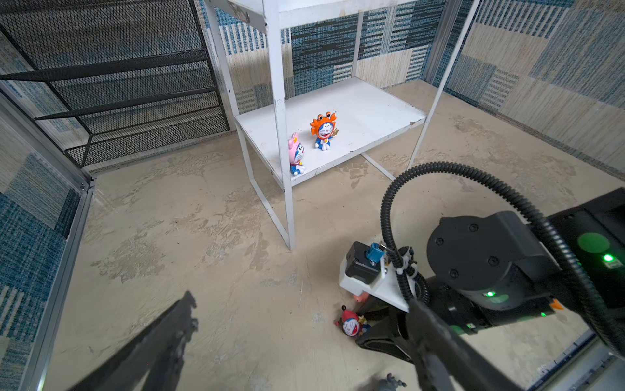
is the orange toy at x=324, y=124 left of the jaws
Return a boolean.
False

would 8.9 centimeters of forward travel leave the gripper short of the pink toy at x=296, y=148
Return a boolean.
True

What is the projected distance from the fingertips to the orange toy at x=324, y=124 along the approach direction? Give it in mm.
250 millimeters.

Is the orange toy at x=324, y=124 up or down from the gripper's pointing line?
Up.

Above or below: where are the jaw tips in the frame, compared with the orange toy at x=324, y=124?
Below.

